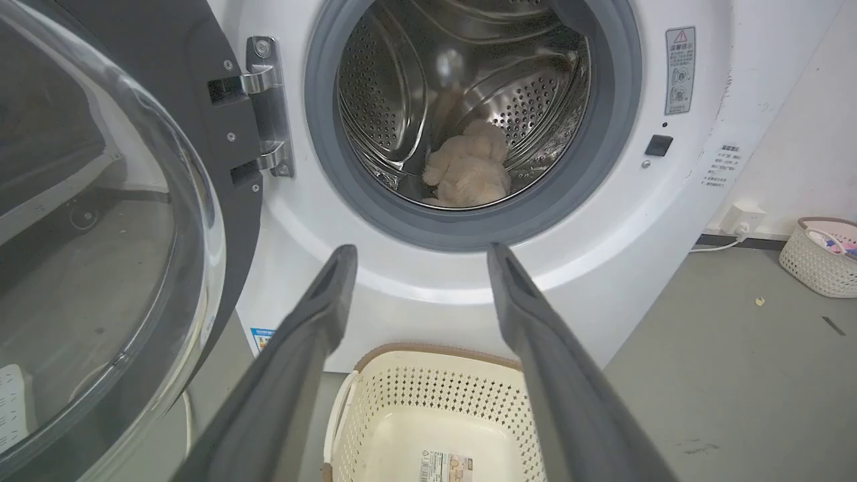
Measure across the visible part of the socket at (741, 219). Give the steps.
Real size ≈ 11.7 cm
Edge pixels: (732, 235), (753, 203)
Size in pixels = √((753 - 732)² + (235 - 203)²) = 38 px
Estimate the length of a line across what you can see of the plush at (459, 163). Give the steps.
Real size ≈ 15.1 cm
Edge pixels: (426, 165), (503, 162)
Size in pixels = √((503 - 426)² + (165 - 162)²) = 77 px
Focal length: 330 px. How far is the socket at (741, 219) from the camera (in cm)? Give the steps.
Distance = focal length × real size / size in pixels = 330 × 11.7 / 38 = 101.6 cm
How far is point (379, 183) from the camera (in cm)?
45.1
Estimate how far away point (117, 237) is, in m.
0.235
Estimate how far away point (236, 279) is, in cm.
33.6
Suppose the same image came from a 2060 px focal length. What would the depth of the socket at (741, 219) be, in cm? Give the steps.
Distance = focal length × real size / size in pixels = 2060 × 11.7 / 38 = 634.3 cm
